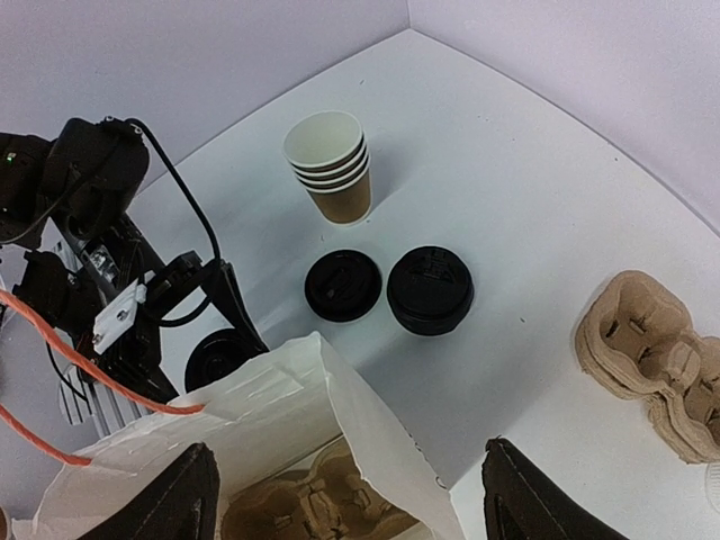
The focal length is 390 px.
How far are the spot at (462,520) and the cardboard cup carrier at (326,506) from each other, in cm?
13.5
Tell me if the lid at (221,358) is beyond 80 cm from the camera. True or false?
False
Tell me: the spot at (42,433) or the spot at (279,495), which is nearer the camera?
spot at (279,495)
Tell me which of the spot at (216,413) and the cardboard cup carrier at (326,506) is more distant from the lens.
cardboard cup carrier at (326,506)
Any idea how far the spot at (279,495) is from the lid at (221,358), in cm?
14.4
